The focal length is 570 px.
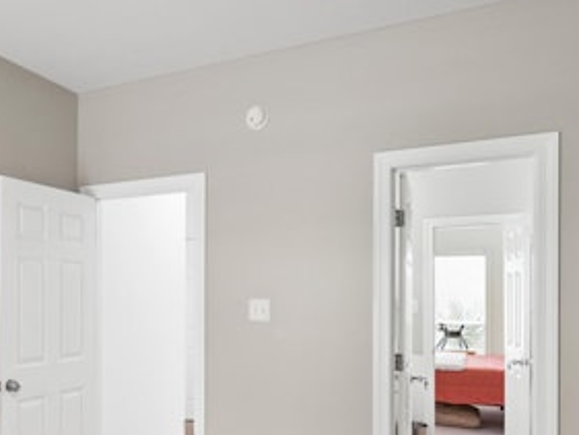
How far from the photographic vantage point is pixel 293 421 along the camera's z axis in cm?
297

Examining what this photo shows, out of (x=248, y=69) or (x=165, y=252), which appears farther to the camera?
(x=165, y=252)

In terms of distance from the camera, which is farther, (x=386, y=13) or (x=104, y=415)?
(x=104, y=415)

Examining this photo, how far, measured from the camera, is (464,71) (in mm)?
2921

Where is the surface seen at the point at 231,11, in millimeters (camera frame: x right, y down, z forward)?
(-294, -940, 2785)

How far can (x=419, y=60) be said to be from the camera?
9.83 ft

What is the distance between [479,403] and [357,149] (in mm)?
3831

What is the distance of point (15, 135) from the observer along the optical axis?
3.12m

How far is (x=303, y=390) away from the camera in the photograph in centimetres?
297

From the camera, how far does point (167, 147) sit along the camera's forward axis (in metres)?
3.40

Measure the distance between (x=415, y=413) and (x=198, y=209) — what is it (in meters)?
2.74

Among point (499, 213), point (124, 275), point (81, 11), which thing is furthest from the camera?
point (499, 213)

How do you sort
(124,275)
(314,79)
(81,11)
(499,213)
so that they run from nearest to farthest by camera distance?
(81,11) → (314,79) → (124,275) → (499,213)

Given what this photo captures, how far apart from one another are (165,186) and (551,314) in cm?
207

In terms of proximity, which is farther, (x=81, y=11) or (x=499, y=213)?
(x=499, y=213)

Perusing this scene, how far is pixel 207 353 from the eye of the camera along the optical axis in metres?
3.16

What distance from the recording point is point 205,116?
3340mm

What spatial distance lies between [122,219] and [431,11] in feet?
7.75

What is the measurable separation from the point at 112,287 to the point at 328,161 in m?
1.82

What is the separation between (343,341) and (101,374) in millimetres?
1748

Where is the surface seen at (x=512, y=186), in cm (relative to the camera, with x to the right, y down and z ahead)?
(186, -23, 548)

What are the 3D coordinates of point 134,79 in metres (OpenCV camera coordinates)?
(-0.96, -0.83, 3.51)

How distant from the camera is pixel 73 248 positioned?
129 inches
